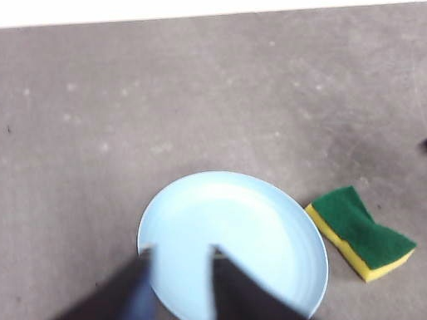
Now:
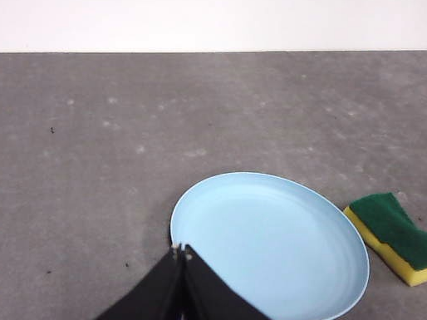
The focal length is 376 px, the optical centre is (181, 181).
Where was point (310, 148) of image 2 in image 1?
[276, 133]
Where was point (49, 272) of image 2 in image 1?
[19, 299]
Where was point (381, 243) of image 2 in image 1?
[341, 239]
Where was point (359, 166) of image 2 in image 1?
[324, 151]
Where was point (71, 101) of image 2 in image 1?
[27, 91]
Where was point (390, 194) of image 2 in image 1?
[351, 186]
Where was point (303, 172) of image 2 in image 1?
[269, 162]
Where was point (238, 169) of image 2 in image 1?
[205, 163]
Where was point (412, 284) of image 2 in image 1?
[368, 280]
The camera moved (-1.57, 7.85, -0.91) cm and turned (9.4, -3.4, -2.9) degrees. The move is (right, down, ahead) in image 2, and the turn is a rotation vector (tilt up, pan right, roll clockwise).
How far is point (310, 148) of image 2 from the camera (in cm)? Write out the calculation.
In image 1: (276, 133)
Lens distortion: small
Without the rotation = (276, 133) rotated by (-9.4, 3.4, 2.9) degrees = (300, 200)
Disparity in y = 200 - 148 = 52 px
Pixels from centre = 200 - 181 = 19 px
Depth = (focal length · move down - pixels from centre · move ahead) / disparity = (376 · 7.85 - 19 · (-0.91)) / 52 = (2951.6 - (-17.29)) / 52 = 2968.89 / 52 = 57.1 cm
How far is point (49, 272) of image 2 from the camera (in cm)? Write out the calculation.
In image 1: (19, 299)
Lens distortion: small
Without the rotation = (19, 299) rotated by (-9.4, 3.4, 2.9) degrees = (28, 359)
Disparity in y = 359 - 272 = 87 px
Pixels from centre = 359 - 181 = 178 px
Depth = (focal length · move down - pixels from centre · move ahead) / disparity = (376 · 7.85 - 178 · (-0.91)) / 87 = (2951.6 - (-161.98)) / 87 = 3113.58 / 87 = 35.8 cm
